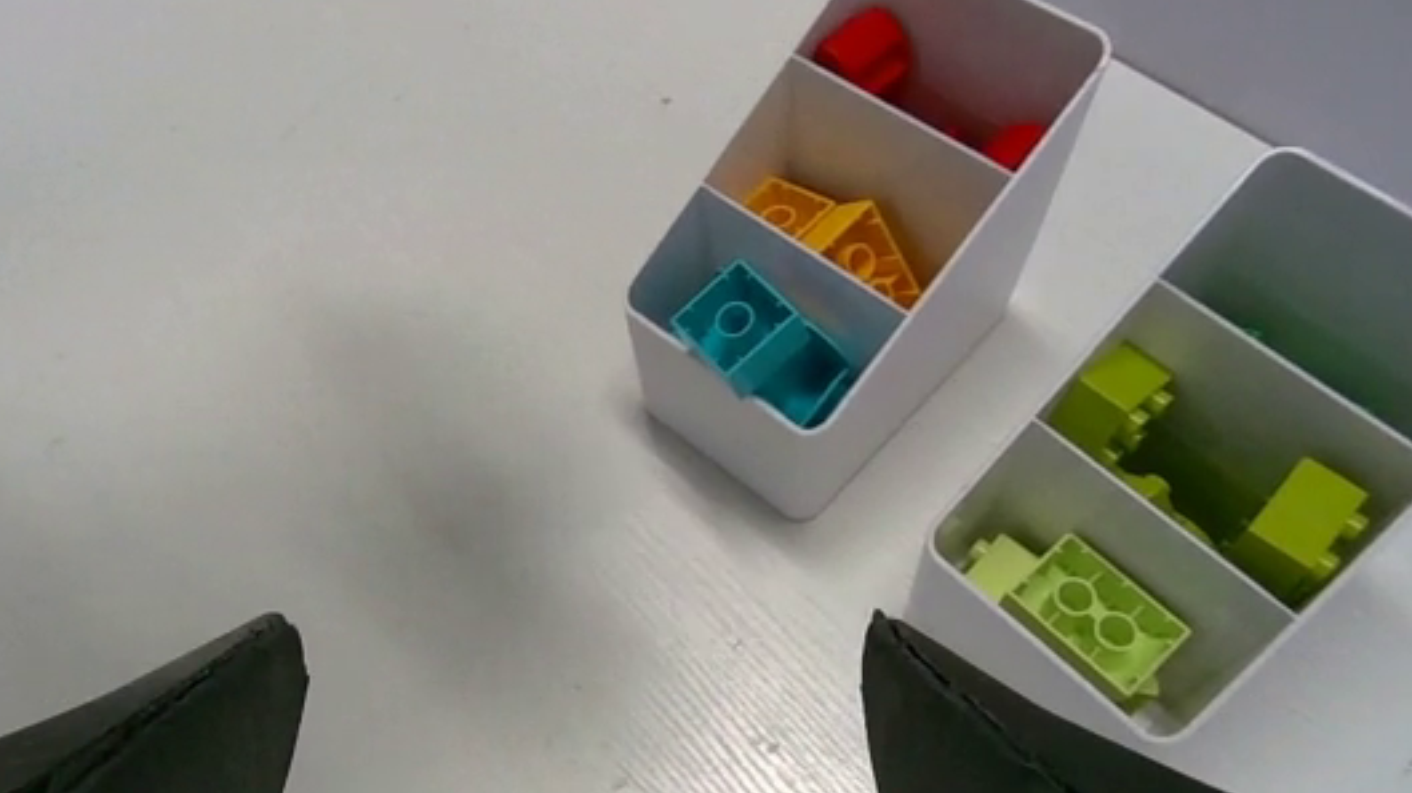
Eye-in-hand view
(1) Sweeping the red lego @ 871,54 away from the small lime-green studded plastic brick @ 1309,516 means moving it which way in the image, left or right?
Solution: Left
(2) If a reach ended at the small lime-green studded plastic brick @ 1309,516 instead of the red lego @ 871,54, which way must the arm go to fix it, left or right?
Solution: Left
(3) Reading the picture downward from its upper edge, which comes last, the red lego @ 871,54 or the small lime-green studded plastic brick @ 1309,516?
Solution: The small lime-green studded plastic brick
